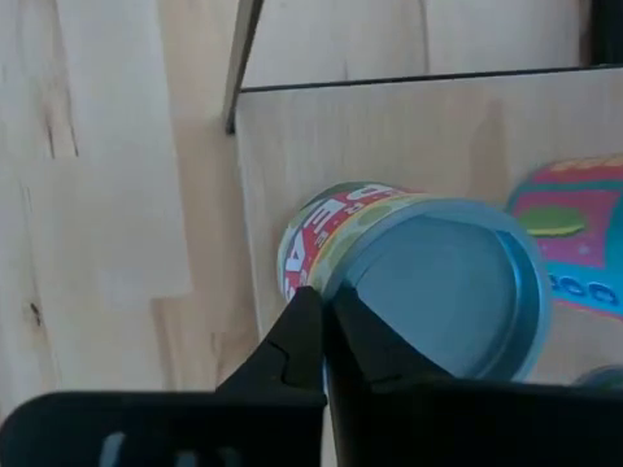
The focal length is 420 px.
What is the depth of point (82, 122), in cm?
19.2
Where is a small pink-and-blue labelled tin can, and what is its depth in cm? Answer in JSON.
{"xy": [597, 205], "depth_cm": 13.9}
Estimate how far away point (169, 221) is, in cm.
20.1
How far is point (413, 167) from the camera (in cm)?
17.0
